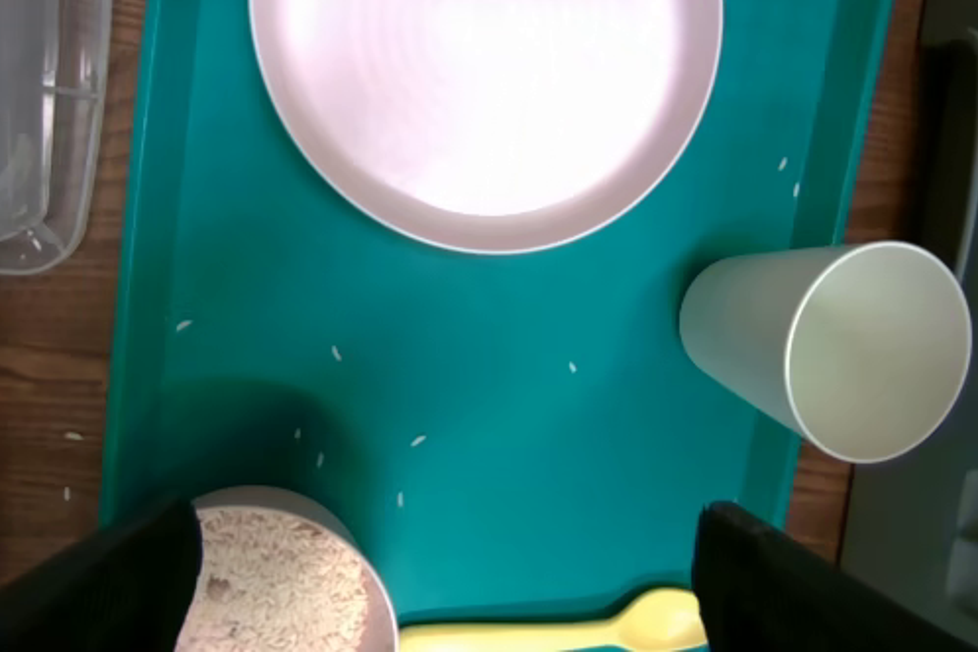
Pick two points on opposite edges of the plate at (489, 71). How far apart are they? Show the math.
Physical span: about 17.6 cm
Opposite edges: (271, 99), (707, 99)
Span in pixels = 707 - 271 = 436 px
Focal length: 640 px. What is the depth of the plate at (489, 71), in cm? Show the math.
Depth = focal length * physical span / span in pixels = 640 * 17.6 / 436 = 25.8 cm
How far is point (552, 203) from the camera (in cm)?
27.4
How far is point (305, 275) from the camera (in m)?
0.26
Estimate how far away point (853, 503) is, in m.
0.32
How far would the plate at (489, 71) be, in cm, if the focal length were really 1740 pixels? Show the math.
Depth = focal length * physical span / span in pixels = 1740 * 17.6 / 436 = 70.2 cm
